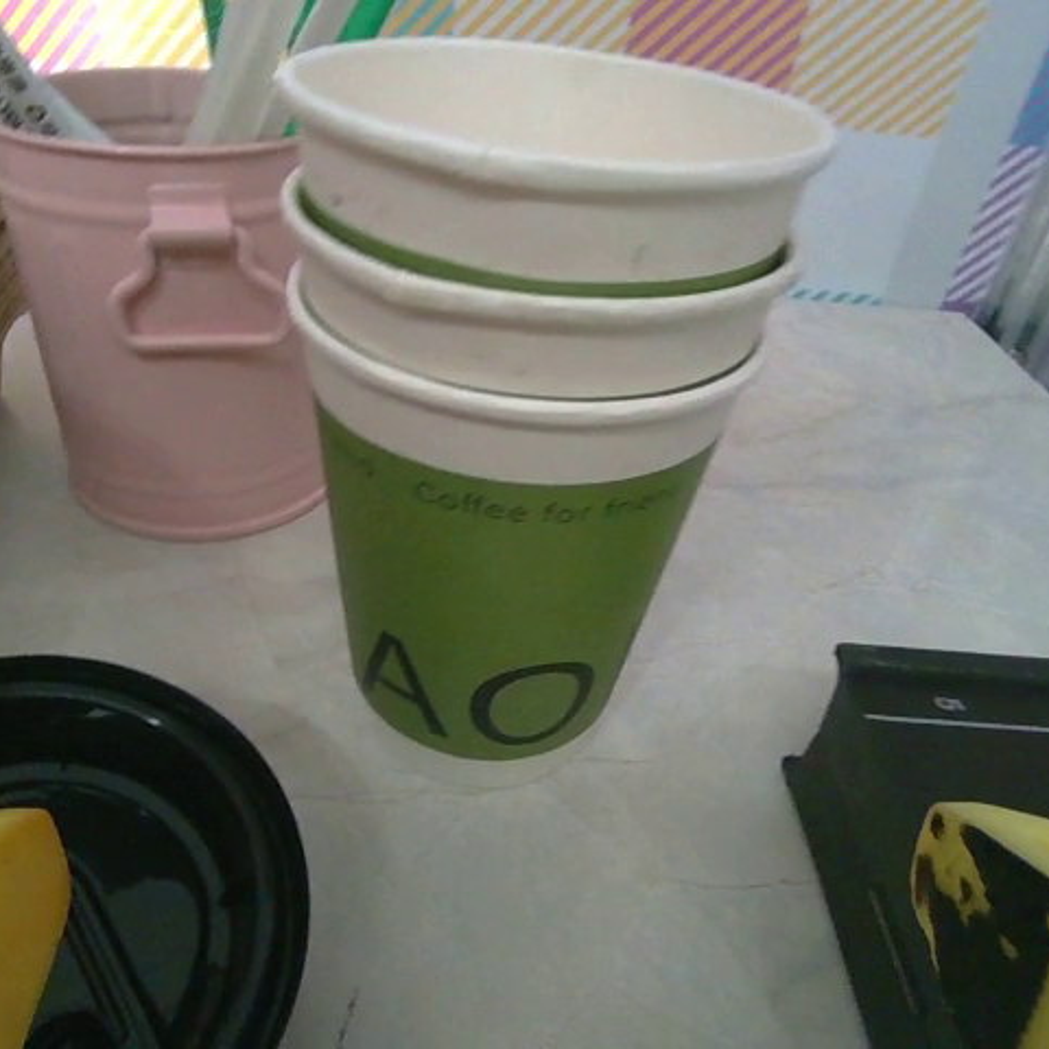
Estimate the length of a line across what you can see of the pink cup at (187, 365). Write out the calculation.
Physical span ≈ 14.5 cm
Opposite edges: (128, 70), (221, 535)
Span in pixels = √((221 − 128)² + (535 − 70)²) = 474 px
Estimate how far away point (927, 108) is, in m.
0.452
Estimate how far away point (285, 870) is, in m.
0.142
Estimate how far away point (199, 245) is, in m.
0.209
